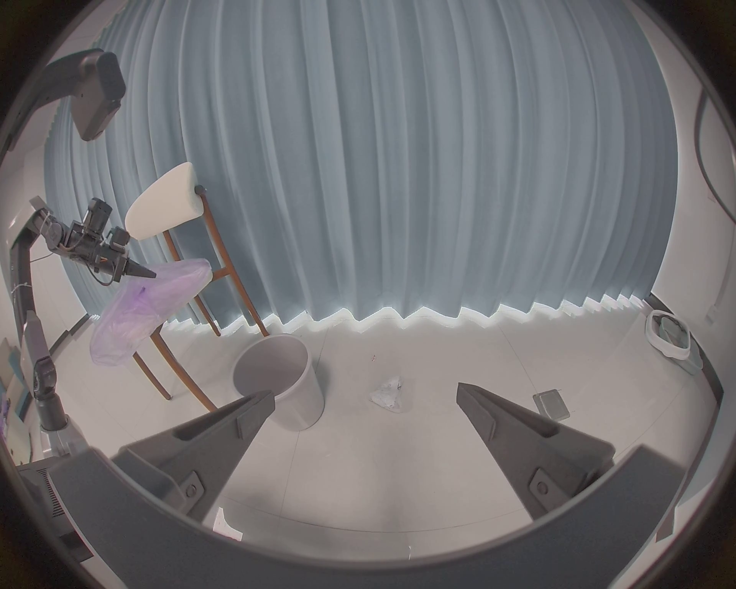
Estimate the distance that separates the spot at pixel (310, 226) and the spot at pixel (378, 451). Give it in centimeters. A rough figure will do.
It's about 77 cm.
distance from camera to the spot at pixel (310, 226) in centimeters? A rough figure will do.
70 cm or so.
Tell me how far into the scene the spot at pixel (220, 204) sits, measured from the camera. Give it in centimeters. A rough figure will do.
65 cm from the camera.
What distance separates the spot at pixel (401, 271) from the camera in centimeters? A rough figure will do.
The camera is 79 cm from the spot at pixel (401, 271).
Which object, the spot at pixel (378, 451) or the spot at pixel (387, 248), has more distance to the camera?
The spot at pixel (387, 248).
